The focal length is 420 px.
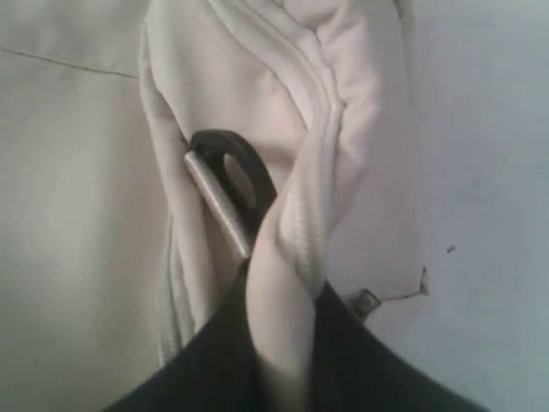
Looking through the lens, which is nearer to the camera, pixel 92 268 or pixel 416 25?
pixel 92 268

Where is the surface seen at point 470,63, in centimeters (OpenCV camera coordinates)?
(16.6, -10.5, 35.8)

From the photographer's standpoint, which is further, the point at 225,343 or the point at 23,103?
the point at 23,103

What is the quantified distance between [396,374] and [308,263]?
1.57 inches

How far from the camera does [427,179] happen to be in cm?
33.9

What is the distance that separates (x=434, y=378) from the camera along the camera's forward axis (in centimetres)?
31.5

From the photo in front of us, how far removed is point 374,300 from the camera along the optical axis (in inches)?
11.19

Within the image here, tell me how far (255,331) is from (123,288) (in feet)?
0.642

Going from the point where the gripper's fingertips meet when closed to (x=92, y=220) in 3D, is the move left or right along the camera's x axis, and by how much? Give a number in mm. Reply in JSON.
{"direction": "left", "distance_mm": 115}

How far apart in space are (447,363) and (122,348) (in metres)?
0.232

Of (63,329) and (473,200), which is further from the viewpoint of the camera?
(473,200)

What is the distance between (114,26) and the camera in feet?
0.981

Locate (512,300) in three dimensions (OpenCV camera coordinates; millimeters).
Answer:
(184, 87, 327)

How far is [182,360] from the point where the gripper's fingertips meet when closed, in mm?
49

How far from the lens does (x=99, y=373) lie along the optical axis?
249 mm

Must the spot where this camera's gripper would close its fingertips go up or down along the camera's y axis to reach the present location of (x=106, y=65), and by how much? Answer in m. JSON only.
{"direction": "up", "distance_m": 0.119}

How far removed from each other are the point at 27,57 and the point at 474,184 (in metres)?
0.344

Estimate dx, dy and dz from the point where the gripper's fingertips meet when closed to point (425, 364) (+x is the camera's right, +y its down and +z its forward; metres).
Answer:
(0.110, 0.096, 0.194)

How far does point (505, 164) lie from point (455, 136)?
0.148ft

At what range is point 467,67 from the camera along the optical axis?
0.357 meters

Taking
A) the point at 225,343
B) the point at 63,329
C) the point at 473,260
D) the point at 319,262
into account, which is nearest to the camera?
the point at 225,343

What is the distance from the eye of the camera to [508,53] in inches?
14.13

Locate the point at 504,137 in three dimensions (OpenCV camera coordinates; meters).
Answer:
(0.189, -0.041, 0.347)

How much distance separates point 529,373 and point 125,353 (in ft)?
0.952

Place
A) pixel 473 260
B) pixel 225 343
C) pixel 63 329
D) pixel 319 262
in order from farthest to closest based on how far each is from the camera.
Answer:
1. pixel 473 260
2. pixel 63 329
3. pixel 319 262
4. pixel 225 343

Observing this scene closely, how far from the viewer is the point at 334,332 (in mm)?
83

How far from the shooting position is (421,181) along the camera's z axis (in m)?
0.337
